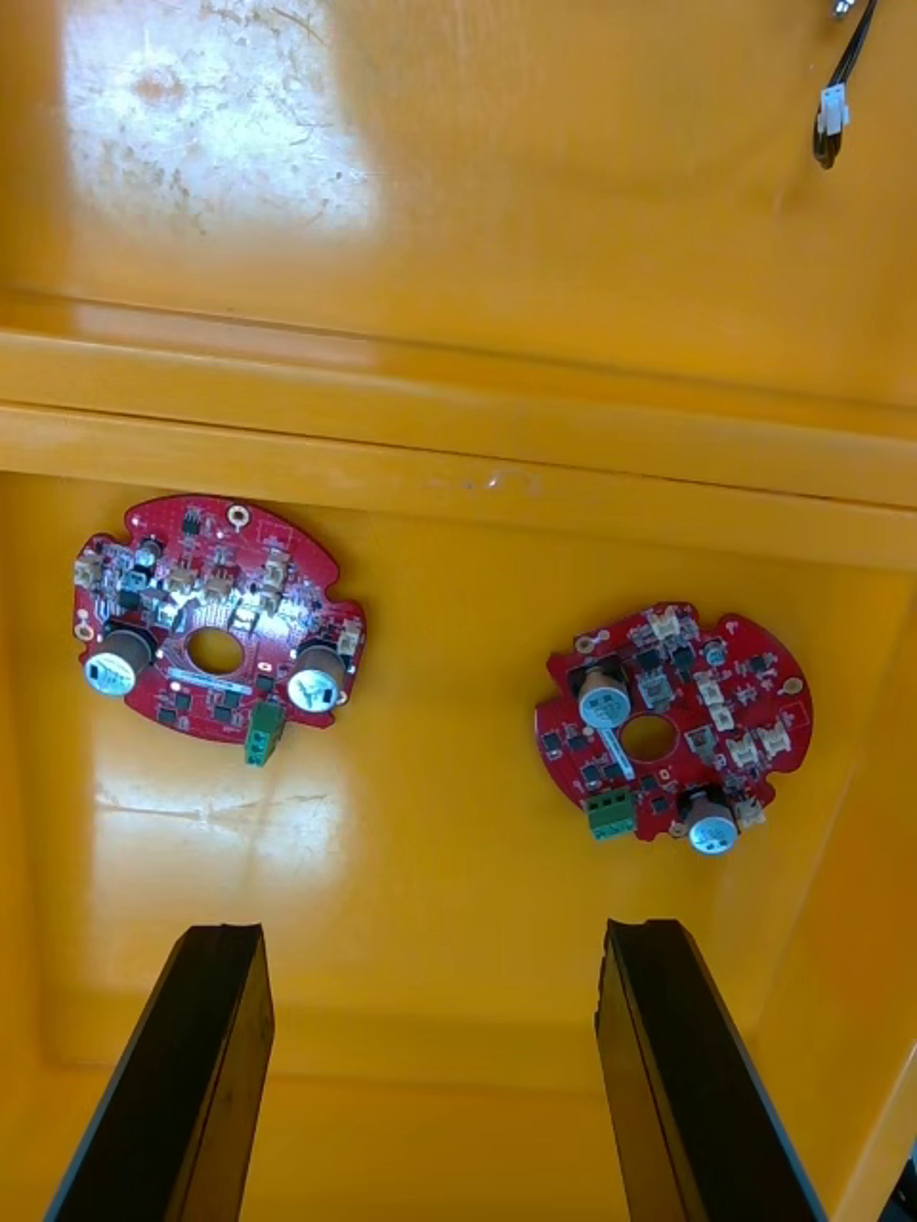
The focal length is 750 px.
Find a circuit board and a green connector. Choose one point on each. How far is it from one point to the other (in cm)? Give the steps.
Circuit board: pixel (730, 707), depth: about 24.8 cm
Green connector: pixel (266, 728), depth: about 24.7 cm
Difference in the image plane: about 15.4 cm
Depth difference = 24.8 - 24.7 = 0.1 cm
Straight-line distance = sqrt(difference in the image plane^2 + depth difference^2) = sqrt(15.4^2 + 0.1^2) = 15.4 cm
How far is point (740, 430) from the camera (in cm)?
16.7
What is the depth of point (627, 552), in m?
0.241
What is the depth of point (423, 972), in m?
0.304
